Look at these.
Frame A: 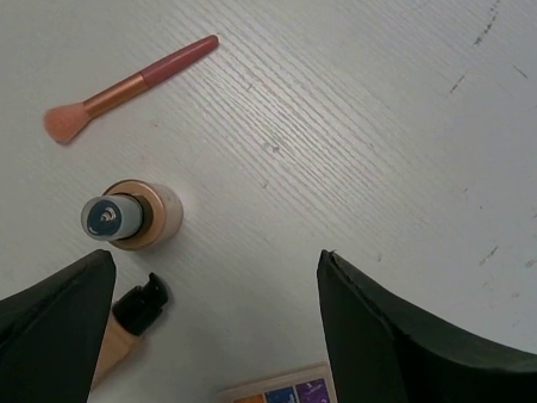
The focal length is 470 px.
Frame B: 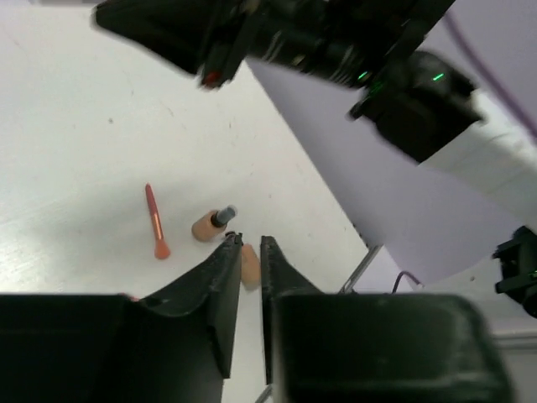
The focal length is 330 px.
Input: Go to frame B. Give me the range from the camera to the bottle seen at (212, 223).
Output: 49.6 cm
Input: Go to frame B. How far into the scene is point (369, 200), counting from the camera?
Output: 80.8 cm
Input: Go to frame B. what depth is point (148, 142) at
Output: 54.2 cm
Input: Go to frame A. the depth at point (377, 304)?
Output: 10.2 cm
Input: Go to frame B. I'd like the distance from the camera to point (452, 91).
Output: 24.7 cm
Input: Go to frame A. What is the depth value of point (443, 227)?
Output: 28.8 cm
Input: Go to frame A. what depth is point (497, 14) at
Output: 28.9 cm
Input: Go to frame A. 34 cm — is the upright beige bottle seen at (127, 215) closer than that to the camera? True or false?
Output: True
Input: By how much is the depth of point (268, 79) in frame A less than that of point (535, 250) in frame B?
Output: 5.4 cm
